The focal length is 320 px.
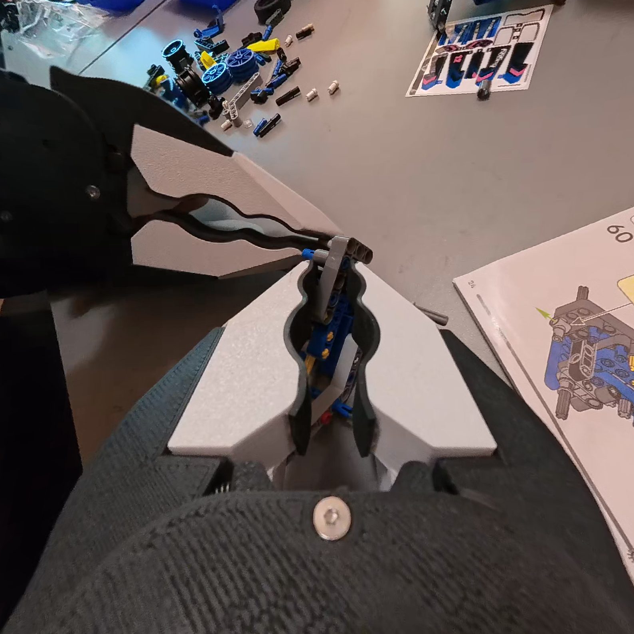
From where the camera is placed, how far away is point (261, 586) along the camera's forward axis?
0.046 m

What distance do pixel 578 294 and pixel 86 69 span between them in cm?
79.0

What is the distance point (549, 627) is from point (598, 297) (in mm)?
134

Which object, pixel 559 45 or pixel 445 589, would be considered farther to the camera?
pixel 559 45

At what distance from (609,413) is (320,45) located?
36.4cm

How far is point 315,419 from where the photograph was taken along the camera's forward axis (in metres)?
0.150

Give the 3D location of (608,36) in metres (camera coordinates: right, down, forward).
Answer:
(0.177, -0.171, 0.172)

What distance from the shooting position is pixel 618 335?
0.401 ft

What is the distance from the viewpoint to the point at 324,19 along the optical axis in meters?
0.309

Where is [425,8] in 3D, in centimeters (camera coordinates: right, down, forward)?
(9.4, -26.6, 25.1)

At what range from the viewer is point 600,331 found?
125 millimetres

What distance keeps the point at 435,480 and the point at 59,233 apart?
7.07 inches

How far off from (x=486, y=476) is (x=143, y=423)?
0.069 meters

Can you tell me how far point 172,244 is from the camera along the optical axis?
0.156 meters

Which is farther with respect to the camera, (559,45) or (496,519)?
(559,45)

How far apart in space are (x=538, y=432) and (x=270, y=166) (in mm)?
250

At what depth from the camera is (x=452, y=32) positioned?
0.744ft

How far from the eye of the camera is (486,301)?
0.145 m

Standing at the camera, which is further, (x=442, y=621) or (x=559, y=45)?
(x=559, y=45)

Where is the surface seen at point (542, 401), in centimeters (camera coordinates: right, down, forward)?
(8.9, 3.2, 12.4)

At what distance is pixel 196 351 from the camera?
8.9 centimetres
